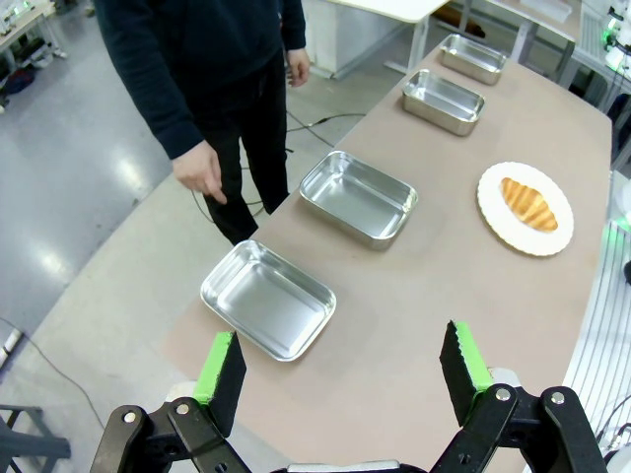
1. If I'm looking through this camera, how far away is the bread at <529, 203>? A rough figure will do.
0.60 metres
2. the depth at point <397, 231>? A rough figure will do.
0.57 metres
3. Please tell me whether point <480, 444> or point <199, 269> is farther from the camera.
point <199, 269>
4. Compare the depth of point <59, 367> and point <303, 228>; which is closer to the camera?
point <303, 228>
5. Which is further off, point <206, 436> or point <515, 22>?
point <515, 22>
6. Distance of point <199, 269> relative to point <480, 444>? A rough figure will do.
1.64 metres
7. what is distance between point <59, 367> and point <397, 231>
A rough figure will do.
1.71 metres
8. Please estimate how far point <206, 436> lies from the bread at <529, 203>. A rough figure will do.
0.69 metres
